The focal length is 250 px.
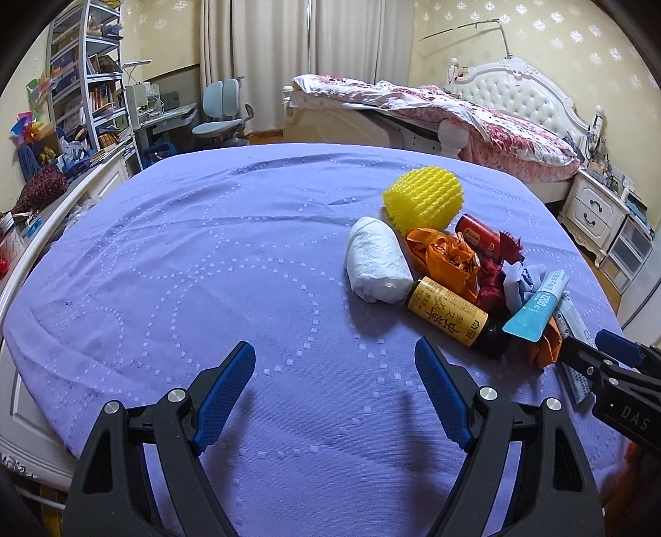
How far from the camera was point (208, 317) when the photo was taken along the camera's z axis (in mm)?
150

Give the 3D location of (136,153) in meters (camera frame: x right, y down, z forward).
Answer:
(-1.359, -0.864, 1.206)

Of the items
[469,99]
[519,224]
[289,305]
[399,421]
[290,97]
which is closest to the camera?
[399,421]

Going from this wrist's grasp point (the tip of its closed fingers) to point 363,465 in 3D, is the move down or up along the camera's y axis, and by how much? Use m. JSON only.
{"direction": "down", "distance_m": 0.052}

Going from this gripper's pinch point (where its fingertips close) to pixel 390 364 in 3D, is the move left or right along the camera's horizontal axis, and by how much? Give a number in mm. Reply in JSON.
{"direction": "right", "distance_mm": 33}

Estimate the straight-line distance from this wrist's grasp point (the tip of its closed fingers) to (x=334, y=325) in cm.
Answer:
2.1

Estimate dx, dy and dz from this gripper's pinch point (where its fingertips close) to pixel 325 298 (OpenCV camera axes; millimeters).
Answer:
(-4, -22, 35)

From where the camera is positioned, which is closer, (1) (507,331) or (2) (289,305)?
(1) (507,331)

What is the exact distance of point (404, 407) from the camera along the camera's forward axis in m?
0.114

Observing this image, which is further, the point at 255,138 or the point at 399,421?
the point at 255,138

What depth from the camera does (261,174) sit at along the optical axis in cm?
30.9

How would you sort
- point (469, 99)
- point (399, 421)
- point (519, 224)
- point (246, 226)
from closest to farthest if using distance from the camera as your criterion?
point (399, 421), point (246, 226), point (519, 224), point (469, 99)

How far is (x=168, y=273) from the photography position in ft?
0.576

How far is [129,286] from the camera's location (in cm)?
16.4

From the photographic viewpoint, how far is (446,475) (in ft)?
0.280

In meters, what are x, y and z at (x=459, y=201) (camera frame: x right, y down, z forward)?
(0.112, -0.067, 0.196)

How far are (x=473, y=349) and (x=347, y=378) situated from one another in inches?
3.19

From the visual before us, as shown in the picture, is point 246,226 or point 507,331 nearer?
point 507,331

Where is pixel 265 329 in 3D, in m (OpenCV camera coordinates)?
(-0.040, 0.031, 0.146)

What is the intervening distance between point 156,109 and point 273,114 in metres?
1.267

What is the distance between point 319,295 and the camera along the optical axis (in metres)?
0.167

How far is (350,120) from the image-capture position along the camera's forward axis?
1.012m

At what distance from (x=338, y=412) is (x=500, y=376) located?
0.099m

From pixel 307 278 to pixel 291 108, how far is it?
200.3 centimetres

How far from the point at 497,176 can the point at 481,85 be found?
2.630 m

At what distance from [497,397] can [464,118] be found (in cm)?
66.0

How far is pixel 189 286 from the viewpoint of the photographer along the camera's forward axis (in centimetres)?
16.8
